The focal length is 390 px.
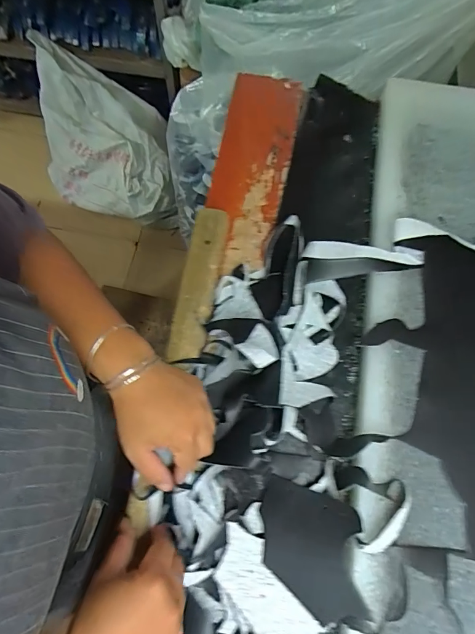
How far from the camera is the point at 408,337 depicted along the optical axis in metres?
0.471

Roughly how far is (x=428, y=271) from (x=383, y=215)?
11.0cm

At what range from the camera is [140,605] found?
28.5 centimetres

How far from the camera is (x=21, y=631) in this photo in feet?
0.741

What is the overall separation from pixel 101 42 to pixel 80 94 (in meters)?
0.202

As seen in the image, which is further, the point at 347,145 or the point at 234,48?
the point at 234,48

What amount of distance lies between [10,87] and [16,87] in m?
0.034

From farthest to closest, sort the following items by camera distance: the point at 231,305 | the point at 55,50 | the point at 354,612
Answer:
the point at 55,50, the point at 231,305, the point at 354,612

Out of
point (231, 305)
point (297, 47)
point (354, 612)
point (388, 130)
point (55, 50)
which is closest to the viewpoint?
point (354, 612)

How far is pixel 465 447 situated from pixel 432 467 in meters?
0.073

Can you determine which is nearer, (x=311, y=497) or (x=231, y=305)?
(x=311, y=497)

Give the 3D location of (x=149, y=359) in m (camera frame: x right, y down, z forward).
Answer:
(-0.084, 0.041, 0.367)

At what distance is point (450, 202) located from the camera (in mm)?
537

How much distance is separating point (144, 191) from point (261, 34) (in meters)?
0.785

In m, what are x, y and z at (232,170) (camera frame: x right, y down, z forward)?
(-0.008, -0.220, 0.580)

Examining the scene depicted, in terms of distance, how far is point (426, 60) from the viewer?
2.046 feet

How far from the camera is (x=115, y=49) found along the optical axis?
1.320 metres

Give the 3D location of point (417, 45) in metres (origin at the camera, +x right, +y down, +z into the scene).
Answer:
(0.278, -0.420, 0.597)

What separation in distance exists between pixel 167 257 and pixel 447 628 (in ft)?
4.767

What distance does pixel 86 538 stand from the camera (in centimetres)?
43.1

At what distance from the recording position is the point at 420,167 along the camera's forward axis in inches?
22.18

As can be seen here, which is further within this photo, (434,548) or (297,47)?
(297,47)

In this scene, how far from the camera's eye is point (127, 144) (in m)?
1.343
